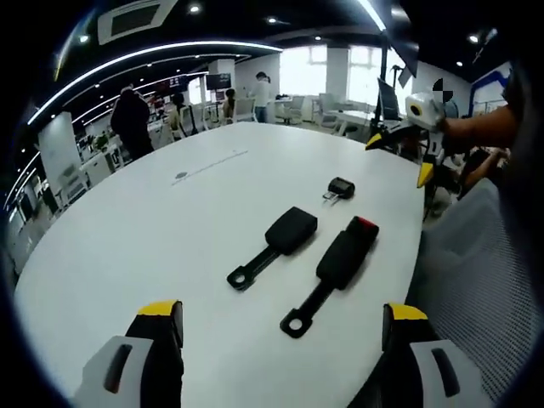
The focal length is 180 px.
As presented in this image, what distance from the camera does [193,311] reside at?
0.184 meters

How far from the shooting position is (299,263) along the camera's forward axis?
0.799 feet

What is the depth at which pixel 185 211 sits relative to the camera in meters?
0.331

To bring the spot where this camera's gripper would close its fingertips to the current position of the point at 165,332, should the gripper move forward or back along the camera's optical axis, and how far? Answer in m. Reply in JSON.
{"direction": "back", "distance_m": 0.057}

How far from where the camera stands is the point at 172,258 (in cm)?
24.3

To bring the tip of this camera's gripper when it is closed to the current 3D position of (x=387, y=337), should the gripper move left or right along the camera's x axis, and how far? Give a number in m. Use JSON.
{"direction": "right", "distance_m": 0.054}

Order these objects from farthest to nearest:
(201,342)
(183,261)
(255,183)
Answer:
(255,183) → (183,261) → (201,342)

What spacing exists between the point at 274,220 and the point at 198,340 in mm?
221

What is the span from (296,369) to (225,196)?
33.0 centimetres

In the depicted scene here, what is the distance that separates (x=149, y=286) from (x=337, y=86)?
500.7 centimetres

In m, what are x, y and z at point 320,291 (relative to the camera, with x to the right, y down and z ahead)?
(0.051, 0.094, 0.208)

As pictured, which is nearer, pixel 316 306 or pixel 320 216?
pixel 316 306

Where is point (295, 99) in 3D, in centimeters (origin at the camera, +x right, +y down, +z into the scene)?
(37.0, -282.1, 365.5)

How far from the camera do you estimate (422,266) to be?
0.237 metres

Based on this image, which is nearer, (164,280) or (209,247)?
(164,280)

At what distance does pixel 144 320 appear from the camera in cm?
6.3

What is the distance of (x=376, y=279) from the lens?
217mm

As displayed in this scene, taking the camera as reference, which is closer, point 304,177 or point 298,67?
point 304,177

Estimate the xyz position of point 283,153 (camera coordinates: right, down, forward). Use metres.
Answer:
(0.011, -0.203, 0.554)

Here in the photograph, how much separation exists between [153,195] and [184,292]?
1.018 ft

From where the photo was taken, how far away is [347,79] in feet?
10.693

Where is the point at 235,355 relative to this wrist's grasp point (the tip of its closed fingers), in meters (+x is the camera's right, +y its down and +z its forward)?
(-0.051, 0.091, 0.033)

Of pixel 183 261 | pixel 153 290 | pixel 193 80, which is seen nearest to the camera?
pixel 153 290

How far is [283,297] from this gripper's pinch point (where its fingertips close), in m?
0.098

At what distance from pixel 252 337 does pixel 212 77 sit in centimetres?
424.9

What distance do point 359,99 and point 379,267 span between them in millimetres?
4641

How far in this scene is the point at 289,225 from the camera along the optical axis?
261mm
